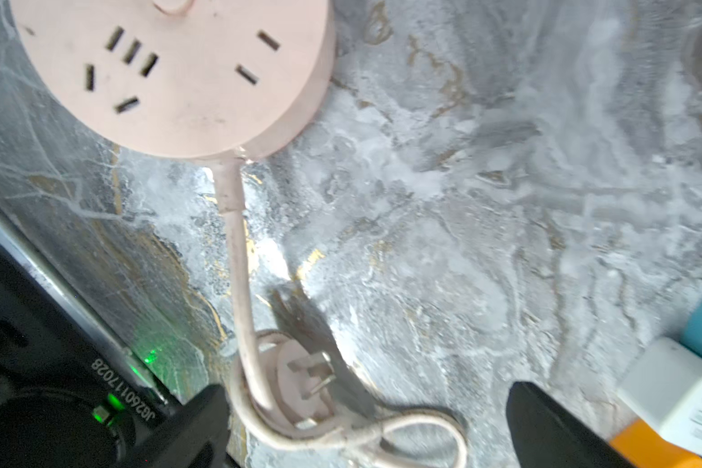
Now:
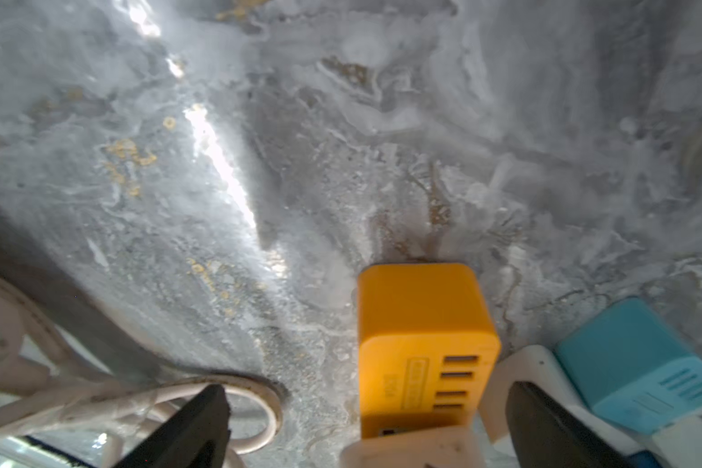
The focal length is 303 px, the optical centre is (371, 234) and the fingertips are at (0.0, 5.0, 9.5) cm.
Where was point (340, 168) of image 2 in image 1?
[492, 227]
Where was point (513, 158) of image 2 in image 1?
[593, 195]
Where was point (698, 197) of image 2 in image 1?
out of view
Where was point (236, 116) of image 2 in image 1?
[436, 212]
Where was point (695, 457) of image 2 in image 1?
out of view
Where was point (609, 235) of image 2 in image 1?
[680, 229]
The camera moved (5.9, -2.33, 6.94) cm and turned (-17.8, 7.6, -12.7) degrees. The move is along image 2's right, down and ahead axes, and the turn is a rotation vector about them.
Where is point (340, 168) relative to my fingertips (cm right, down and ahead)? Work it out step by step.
Match in image 1: (492, 227)
Lens distortion: small
With the camera's turn undone = (492, 227) rotated by (17.8, -7.6, 12.7) degrees = (461, 155)
Shift in x = 461 - 340 = 121 px
Pixels from centre = 461 - 371 = 90 px
Depth = (focal length * move right - pixels from centre * move ahead) / shift = (303 * 5.9 - 90 * 6.94) / 121 = (1787.7 - 624.6) / 121 = 1163.1 / 121 = 9.6 cm
Right of the camera ≈ -1.0 cm
Down from the camera ≈ -1.9 cm
Offset = (right, down, depth) - fingertips = (-1.0, -1.9, 9.6) - (0.0, 5.0, 9.5) = (-1.0, -6.9, 0.1) cm
If I closed now, would that point be between the fingertips? no
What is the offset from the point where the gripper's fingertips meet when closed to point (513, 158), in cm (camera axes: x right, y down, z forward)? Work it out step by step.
Match in image 1: (593, 195)
Lens distortion: small
With the camera's turn undone = (593, 195) rotated by (17.8, -7.6, 12.7) degrees = (561, 147)
Shift in x = 561 - 513 = 48 px
Pixels from centre = 561 - 371 = 190 px
Depth = (focal length * move right - pixels from centre * move ahead) / shift = (303 * 5.9 - 190 * 6.94) / 48 = (1787.7 - 1318.6) / 48 = 469.1 / 48 = 9.8 cm
Right of the camera ≈ 4.6 cm
Down from the camera ≈ -2.3 cm
Offset = (right, down, depth) - fingertips = (4.6, -2.3, 9.8) - (0.0, 5.0, 9.5) = (4.6, -7.3, 0.3) cm
If I closed now, would that point be between the fingertips? no
